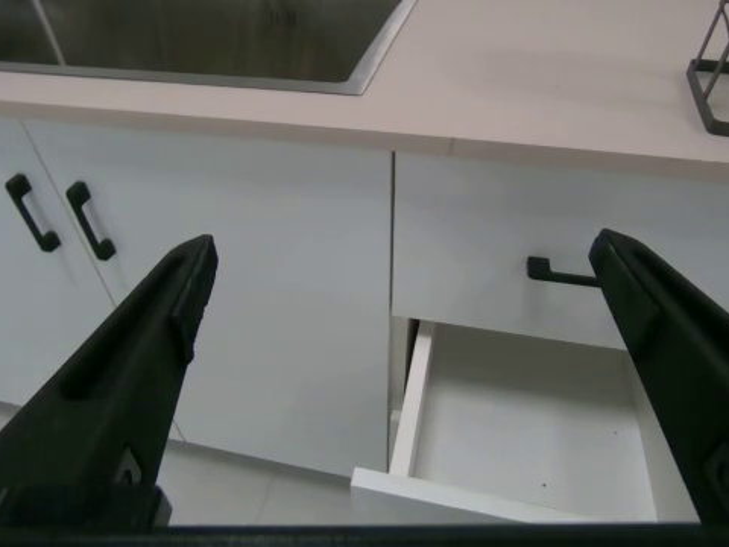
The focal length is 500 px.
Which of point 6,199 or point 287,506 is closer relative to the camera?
point 6,199

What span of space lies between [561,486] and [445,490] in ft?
0.80

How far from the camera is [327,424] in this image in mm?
774

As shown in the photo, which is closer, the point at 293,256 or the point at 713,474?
the point at 713,474

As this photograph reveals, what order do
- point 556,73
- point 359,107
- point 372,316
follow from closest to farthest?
point 359,107 → point 556,73 → point 372,316

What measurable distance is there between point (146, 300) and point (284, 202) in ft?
1.36

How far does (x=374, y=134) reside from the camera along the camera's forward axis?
0.42 m

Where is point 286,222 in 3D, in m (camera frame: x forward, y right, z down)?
(0.525, -0.084, -0.053)

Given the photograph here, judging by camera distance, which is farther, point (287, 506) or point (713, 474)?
point (287, 506)

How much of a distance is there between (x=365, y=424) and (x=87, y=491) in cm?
71.3

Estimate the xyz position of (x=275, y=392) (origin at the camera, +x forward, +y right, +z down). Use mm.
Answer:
(746, -136, 180)

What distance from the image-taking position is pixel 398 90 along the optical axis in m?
0.49

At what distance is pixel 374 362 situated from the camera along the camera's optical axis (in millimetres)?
649

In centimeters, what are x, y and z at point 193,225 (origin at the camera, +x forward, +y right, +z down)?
(55.7, -19.2, -5.3)

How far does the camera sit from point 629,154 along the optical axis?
0.38m

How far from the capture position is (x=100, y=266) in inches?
25.29

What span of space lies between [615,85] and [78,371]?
54.2 cm

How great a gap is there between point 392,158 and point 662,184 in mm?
230

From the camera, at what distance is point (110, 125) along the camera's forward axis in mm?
473

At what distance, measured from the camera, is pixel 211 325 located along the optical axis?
2.198 ft

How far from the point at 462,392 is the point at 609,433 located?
20.2 cm

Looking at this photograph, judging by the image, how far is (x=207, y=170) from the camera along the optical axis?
1.645 ft

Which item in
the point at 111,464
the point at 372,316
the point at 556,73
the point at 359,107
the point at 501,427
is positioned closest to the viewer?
the point at 111,464
